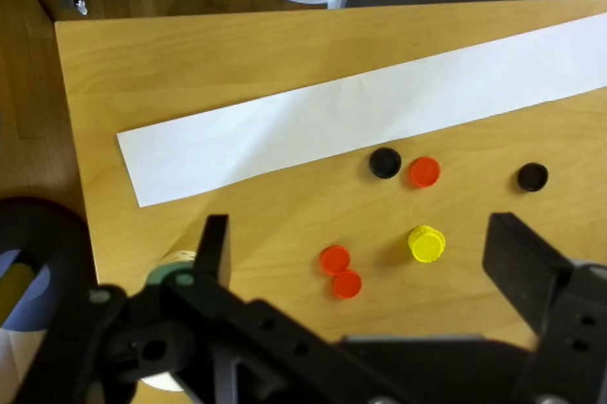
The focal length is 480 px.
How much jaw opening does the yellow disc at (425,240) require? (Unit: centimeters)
3.6 cm
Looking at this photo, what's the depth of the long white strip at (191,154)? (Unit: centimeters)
45.1 cm
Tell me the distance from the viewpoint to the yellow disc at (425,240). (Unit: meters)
0.494 m
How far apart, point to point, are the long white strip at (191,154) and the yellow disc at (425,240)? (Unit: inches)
10.0 in
